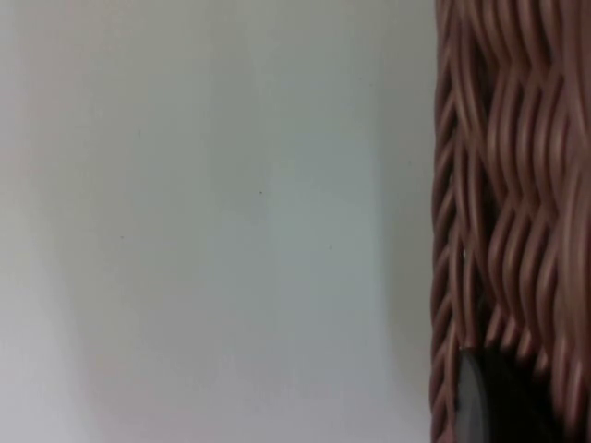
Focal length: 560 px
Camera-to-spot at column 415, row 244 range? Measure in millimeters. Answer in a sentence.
From the viewpoint of this photo, the spot at column 415, row 244 is 288 mm away.
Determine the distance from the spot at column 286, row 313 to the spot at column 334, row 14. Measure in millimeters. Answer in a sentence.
In the real scene, the spot at column 286, row 313 and the spot at column 334, row 14 are separated by 137 mm, point to point.
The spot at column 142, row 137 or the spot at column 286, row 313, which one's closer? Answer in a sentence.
Comparing the spot at column 286, row 313 and the spot at column 142, row 137, the smaller distance from the camera belongs to the spot at column 142, row 137.
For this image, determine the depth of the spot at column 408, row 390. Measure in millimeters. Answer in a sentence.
The spot at column 408, row 390 sits 300 mm from the camera.
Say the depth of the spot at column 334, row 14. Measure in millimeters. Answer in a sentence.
The spot at column 334, row 14 is at a depth of 252 mm.
